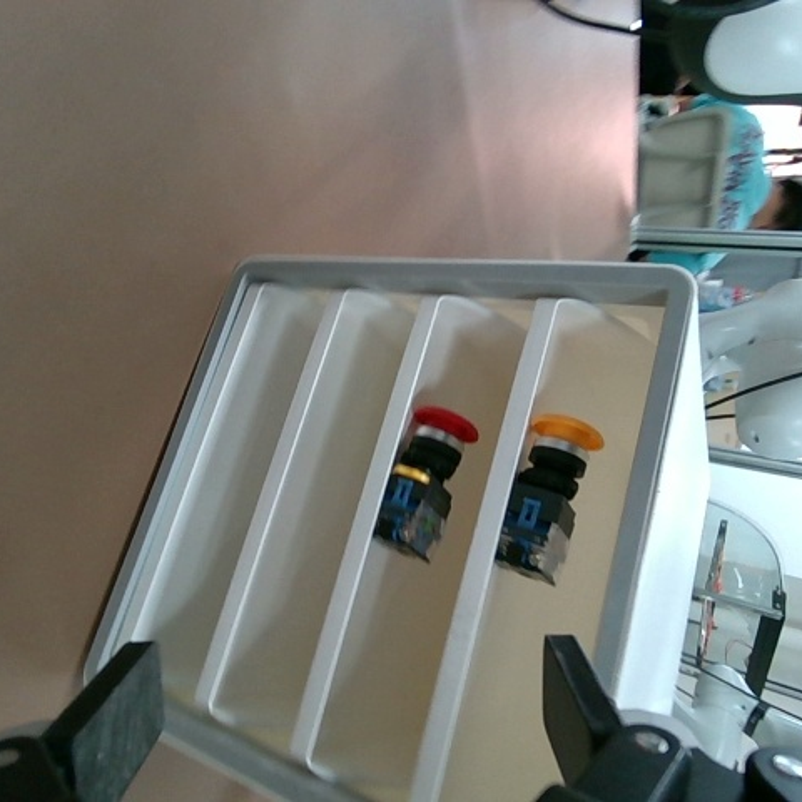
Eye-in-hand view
### Please tell me the depth of the drawer fronts at pixel column 348, row 717 as seen from the camera.
a. 315 millimeters
b. 523 millimeters
a

### Q: fingertip offset to the red button at pixel column 423, row 487 in gripper frame?
a. left by 24 millimeters, up by 7 millimeters, forward by 170 millimeters
b. right by 24 millimeters, up by 7 millimeters, forward by 170 millimeters
b

### how far ahead of the gripper tips is the orange-yellow button at pixel column 543, row 503 along its axis
a. 77 millimeters
b. 144 millimeters
b

